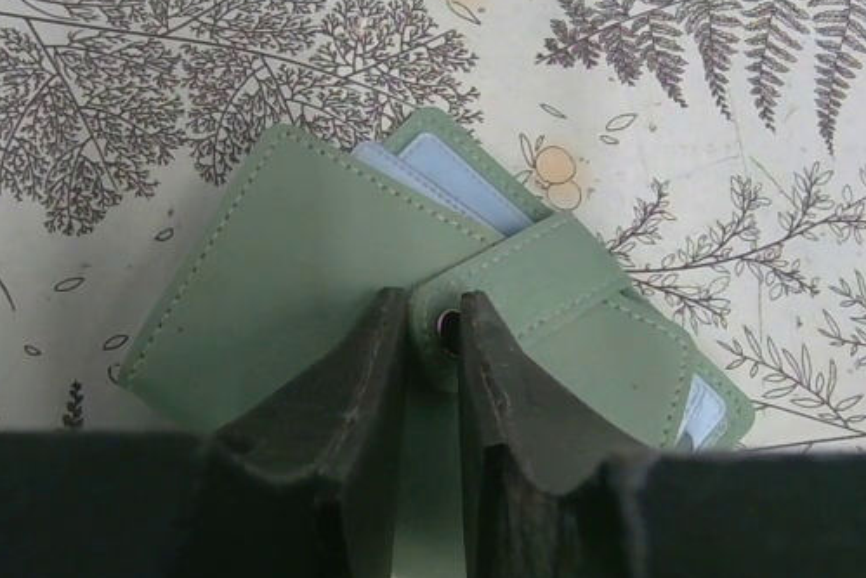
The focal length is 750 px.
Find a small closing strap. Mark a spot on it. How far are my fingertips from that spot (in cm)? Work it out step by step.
Where the fingertips would meet: pixel (428, 313), depth ≈ 14.9 cm
Small closing strap: pixel (551, 271), depth ≈ 16.0 cm
Forward = object depth − fingertip depth = 16.0 − 14.9 = 1.1 cm
Right of the fingertips ≈ 2.6 cm
Down from the fingertips ≈ -0.7 cm
Total distance = √(forward² + right² + down²) = √(1.1² + 2.6² + (-0.7)²) = 2.9 cm
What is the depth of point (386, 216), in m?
0.15
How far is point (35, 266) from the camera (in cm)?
15.4
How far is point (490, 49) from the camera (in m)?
0.19
